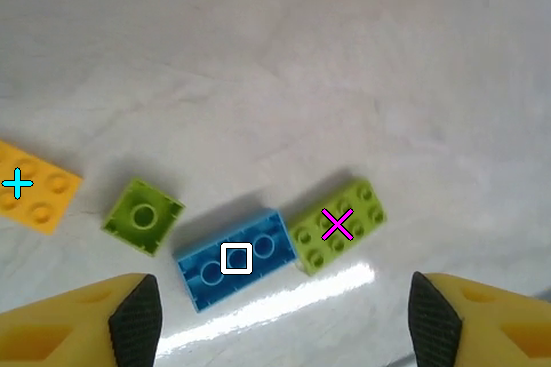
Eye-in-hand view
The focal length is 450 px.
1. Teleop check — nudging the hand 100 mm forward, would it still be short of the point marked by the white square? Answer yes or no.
yes
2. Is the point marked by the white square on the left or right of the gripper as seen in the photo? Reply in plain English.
Left, no doubt.
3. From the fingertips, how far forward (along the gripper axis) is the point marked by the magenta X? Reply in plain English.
Around 153 mm forward.
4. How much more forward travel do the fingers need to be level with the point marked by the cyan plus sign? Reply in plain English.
That'd be 116 mm.
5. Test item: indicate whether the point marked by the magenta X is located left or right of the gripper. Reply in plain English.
The answer is right.
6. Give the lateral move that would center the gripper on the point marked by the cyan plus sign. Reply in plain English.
Roughly 129 mm to the left.
